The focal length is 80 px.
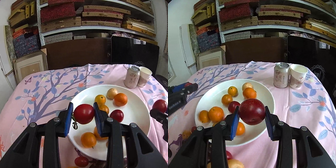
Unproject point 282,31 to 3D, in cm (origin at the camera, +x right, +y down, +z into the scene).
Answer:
(42.7, -75.1, 88.5)

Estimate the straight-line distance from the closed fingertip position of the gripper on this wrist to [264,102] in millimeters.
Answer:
121

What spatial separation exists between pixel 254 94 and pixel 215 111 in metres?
0.13

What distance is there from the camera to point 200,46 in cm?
119.6

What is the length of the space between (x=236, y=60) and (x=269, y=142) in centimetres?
112.9

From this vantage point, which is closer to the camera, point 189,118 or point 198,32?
point 189,118

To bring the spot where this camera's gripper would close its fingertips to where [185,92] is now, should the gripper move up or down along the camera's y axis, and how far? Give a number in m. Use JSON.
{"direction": "up", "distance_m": 0.028}

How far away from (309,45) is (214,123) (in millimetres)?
1114

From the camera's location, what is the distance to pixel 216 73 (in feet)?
1.57

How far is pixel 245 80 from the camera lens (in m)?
0.32

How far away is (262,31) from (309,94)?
1.09 m

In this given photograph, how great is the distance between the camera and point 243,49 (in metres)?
1.03

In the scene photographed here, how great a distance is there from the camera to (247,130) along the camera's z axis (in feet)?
0.59

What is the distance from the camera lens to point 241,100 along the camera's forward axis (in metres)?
0.27

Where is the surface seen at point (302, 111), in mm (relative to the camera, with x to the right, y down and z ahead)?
(156, 83, 199)

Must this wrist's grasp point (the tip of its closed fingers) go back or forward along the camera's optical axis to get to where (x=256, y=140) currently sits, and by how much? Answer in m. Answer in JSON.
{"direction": "forward", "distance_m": 0.033}

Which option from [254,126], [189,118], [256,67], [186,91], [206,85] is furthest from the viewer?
[256,67]

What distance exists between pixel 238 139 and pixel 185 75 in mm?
1487

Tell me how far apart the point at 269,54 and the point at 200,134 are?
1073 mm

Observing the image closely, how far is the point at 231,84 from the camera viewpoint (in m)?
0.32

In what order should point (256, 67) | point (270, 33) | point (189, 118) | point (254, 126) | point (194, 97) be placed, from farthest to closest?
point (270, 33) → point (256, 67) → point (194, 97) → point (189, 118) → point (254, 126)

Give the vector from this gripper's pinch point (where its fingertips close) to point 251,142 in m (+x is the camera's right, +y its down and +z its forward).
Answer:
(-0.004, 0.099, 0.030)

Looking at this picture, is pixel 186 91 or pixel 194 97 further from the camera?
pixel 194 97

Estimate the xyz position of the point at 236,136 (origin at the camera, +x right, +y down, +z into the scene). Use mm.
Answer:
(-39, 131, 166)

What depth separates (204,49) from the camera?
48.28 inches

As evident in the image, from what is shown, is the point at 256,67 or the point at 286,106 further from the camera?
the point at 256,67

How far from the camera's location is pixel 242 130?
158 millimetres
